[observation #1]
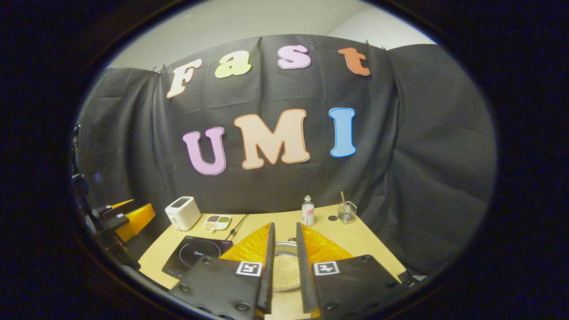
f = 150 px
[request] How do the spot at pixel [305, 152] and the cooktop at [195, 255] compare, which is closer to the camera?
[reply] The closer one is the cooktop at [195, 255].
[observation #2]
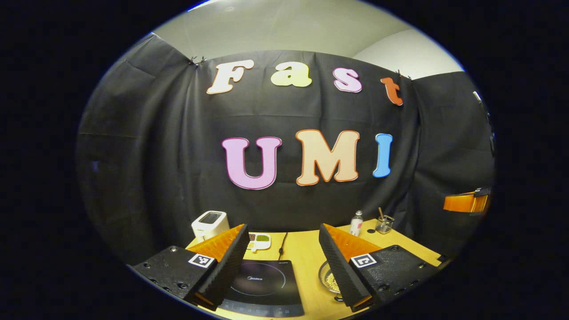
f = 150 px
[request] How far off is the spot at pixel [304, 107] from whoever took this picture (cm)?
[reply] Somewhere near 68.3 centimeters.
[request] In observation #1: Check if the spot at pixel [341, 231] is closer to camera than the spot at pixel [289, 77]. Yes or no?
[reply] yes
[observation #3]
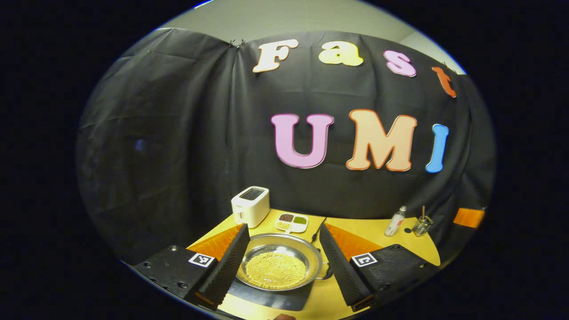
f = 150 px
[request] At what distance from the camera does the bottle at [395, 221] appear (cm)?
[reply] About 44.2 centimeters.
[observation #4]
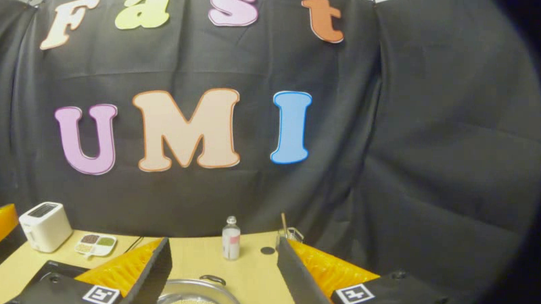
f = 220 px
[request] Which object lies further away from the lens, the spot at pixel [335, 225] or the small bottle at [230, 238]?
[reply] The spot at pixel [335, 225] is the more distant one.
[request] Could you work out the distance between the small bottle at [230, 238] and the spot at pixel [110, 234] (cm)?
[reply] Roughly 54.6 centimeters.
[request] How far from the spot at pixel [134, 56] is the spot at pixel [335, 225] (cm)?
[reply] Best guess: 126.2 centimeters.
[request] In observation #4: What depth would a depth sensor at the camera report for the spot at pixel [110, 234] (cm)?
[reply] Estimated at 67.4 centimeters.
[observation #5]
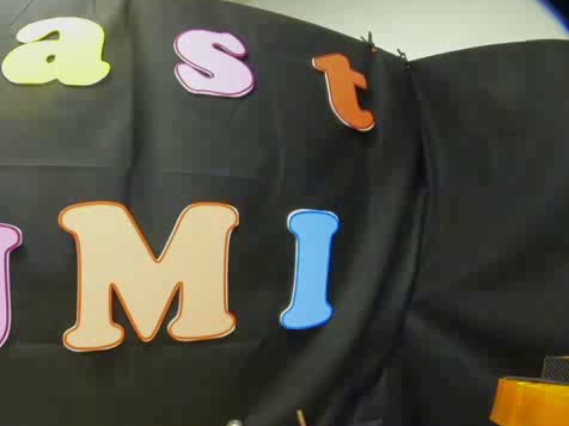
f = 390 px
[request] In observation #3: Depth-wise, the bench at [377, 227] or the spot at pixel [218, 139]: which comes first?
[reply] The bench at [377, 227] is the nearer one.
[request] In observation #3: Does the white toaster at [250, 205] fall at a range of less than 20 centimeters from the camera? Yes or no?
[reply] no
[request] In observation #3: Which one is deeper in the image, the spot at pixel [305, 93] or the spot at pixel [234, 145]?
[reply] The spot at pixel [234, 145], it's more distant.
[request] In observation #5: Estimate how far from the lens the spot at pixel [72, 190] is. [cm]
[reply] 60.9 centimeters or so.
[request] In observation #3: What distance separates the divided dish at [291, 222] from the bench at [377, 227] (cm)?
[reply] My estimate is 46.2 centimeters.
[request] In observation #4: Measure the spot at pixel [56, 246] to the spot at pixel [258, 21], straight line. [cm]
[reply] Approximately 134.6 centimeters.
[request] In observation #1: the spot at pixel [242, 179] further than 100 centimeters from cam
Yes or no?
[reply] no
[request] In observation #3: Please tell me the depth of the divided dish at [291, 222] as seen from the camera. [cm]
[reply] Depth: 66.7 centimeters.
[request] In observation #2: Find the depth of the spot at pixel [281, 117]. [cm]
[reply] Looks like 68.2 centimeters.
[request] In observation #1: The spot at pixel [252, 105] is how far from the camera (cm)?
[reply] 72.0 centimeters, roughly.
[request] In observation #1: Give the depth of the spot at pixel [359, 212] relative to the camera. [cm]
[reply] 90.3 centimeters, roughly.
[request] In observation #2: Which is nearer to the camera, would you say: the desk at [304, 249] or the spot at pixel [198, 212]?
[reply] The desk at [304, 249], I think.
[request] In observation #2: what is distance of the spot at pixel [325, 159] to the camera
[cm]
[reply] Roughly 67.7 centimeters from the viewpoint.
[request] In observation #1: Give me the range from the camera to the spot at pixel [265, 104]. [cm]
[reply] Estimated at 72.3 centimeters.
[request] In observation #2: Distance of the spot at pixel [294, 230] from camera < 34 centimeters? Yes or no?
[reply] no
